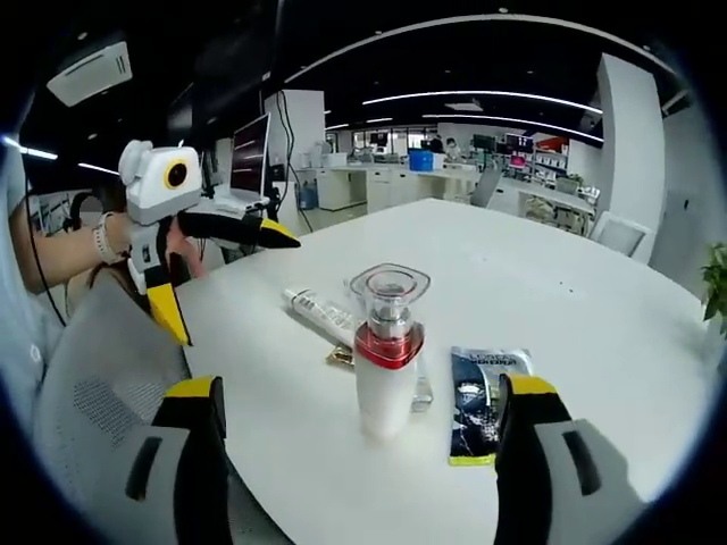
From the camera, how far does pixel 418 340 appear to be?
0.458ft

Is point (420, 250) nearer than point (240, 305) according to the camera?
No

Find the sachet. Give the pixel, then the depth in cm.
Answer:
(483, 414), 18.9 cm

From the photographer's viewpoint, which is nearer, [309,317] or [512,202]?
[309,317]

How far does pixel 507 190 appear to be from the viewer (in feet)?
5.897

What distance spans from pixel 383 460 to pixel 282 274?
407 millimetres

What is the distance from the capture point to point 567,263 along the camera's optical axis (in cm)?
46.6

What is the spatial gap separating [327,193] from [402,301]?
12.208ft

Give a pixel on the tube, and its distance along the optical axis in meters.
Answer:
[324, 312], 0.329 meters

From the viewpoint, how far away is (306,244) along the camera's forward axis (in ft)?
2.070

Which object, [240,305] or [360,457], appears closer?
[360,457]

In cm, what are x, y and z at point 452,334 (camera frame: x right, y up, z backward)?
(12.6, -8.6, -30.7)

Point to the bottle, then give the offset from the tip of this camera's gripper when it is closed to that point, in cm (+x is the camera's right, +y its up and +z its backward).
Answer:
[387, 369], offset (0.4, -0.2, -0.6)

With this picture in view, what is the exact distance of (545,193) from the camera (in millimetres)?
1779

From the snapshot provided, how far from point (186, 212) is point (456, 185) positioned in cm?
325.5

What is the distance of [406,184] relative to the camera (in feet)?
8.534

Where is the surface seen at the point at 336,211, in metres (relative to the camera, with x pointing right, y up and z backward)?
(-0.387, 0.951, -3.685)

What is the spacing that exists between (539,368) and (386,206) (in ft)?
9.421

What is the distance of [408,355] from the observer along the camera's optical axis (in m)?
0.133

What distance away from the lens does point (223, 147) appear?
3.886 metres

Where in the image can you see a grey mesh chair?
(91, 387)
